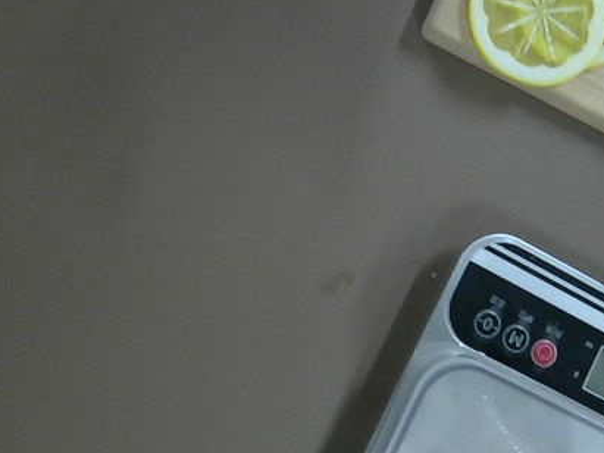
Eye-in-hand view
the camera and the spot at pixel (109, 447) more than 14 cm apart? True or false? true
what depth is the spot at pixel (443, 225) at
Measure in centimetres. The depth of the spot at pixel (443, 225) is 30.5 cm.
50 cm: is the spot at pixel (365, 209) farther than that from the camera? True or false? false
